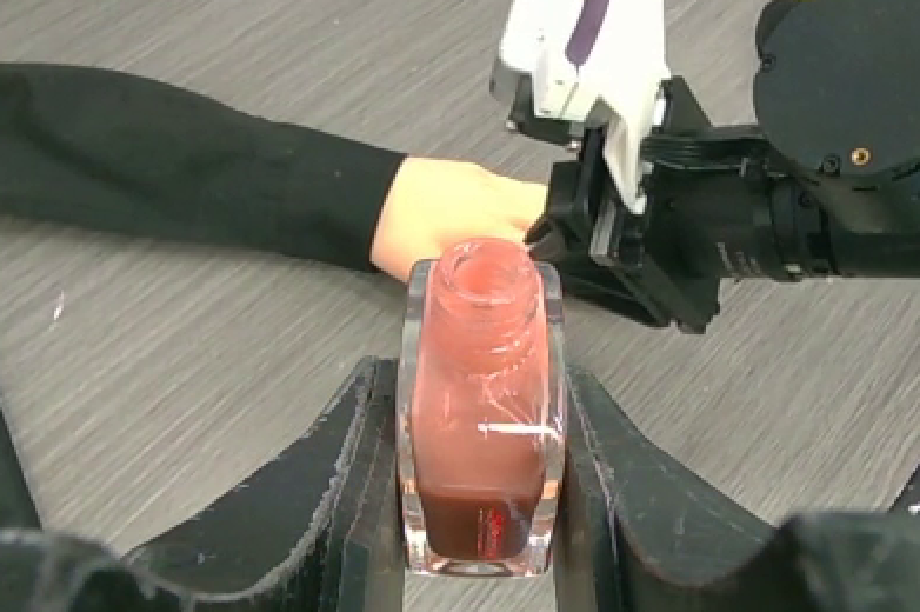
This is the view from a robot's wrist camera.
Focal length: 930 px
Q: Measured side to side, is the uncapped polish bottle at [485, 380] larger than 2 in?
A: Nope
